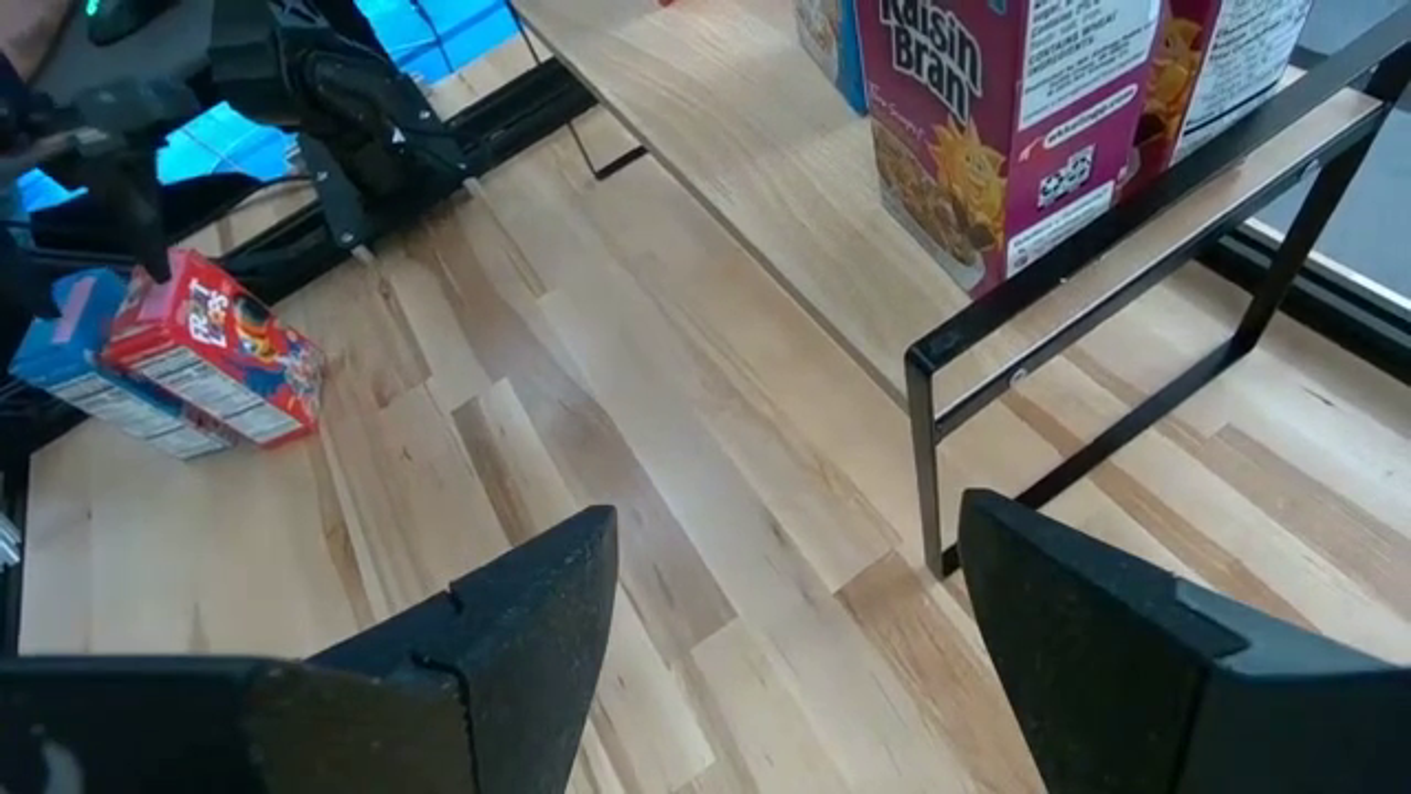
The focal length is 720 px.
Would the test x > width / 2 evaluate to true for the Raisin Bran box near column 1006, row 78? Yes
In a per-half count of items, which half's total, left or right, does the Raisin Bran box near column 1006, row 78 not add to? Left
